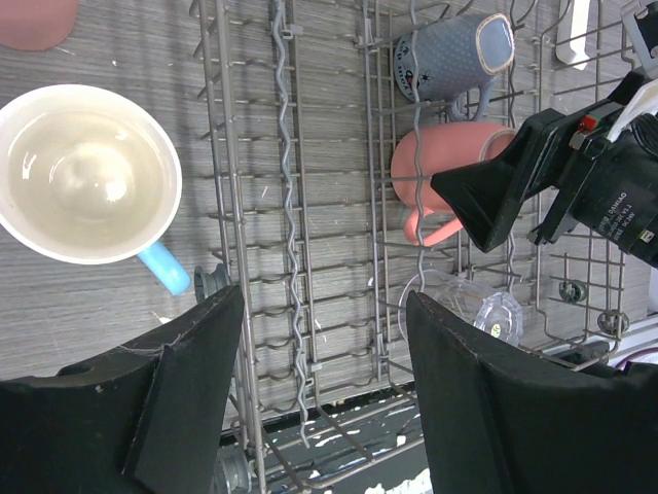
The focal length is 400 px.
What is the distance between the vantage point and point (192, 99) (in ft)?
0.982

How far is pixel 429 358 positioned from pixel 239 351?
0.170m

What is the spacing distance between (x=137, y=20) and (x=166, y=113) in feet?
0.210

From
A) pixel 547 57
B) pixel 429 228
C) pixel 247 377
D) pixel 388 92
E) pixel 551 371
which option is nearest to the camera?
pixel 551 371

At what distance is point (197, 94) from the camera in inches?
11.84

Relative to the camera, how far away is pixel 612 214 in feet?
0.755

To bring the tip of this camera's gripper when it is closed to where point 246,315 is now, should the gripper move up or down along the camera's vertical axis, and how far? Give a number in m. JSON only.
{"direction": "down", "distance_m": 0.023}

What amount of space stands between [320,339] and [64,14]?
297 millimetres

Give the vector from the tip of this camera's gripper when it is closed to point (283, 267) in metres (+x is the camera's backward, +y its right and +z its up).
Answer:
(-0.199, -0.037, 0.001)

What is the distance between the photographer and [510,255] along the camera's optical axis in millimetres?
479

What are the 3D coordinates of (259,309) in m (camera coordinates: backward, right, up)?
(-0.343, -0.059, -0.052)

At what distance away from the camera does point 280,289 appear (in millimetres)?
350

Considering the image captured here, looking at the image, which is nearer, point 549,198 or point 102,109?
point 102,109

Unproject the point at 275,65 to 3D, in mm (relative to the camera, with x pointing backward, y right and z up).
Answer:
(-319, -43, 146)

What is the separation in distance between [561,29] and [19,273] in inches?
24.01

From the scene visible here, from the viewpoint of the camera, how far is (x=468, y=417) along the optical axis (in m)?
0.083

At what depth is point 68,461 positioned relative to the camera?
0.055 m

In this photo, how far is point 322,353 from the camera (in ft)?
1.240

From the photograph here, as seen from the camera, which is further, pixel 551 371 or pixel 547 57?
pixel 547 57

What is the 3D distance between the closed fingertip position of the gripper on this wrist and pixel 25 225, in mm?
142

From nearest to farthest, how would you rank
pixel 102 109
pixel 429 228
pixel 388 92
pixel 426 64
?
pixel 102 109 < pixel 426 64 < pixel 388 92 < pixel 429 228

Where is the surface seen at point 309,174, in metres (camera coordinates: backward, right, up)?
(-0.350, -0.016, 0.064)

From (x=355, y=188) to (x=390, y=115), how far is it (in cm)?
8.0

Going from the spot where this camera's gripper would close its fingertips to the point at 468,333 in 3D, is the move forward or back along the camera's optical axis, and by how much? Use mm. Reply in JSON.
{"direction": "back", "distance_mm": 51}

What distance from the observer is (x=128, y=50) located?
0.906 ft

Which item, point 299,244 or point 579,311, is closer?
point 299,244
